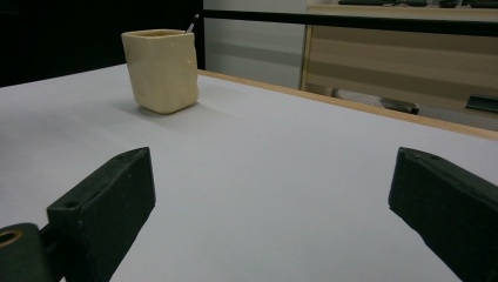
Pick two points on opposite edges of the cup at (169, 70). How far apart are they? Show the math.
Actual size ≈ 9.7 cm
Opposite edges: (129, 74), (196, 68)
Apparent size = √((196 - 129)² + (74 - 68)²) = 67 px
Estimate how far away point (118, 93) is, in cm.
46.6
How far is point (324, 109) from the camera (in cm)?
41.0
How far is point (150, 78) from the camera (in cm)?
35.0
